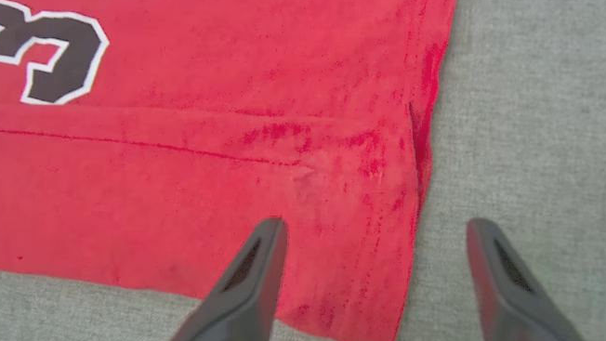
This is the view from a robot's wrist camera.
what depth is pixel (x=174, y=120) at 0.184m.
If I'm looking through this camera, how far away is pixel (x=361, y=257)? 0.153m.
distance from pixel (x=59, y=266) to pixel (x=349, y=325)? 0.111m.
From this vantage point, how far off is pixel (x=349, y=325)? 0.150m.
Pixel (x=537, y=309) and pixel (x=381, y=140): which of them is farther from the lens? Pixel (x=381, y=140).
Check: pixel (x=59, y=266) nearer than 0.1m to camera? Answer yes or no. No.
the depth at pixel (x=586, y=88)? 0.163m.
